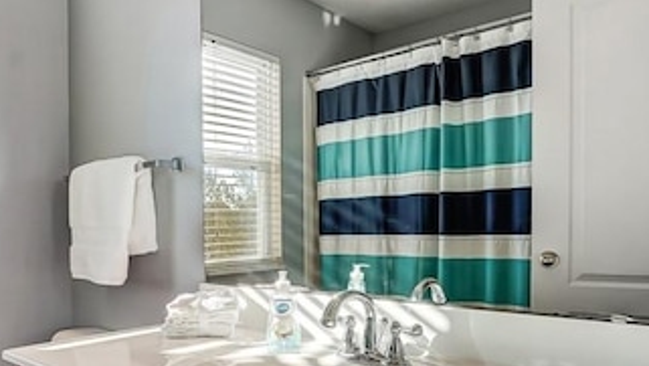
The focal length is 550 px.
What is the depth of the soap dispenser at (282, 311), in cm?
126.0
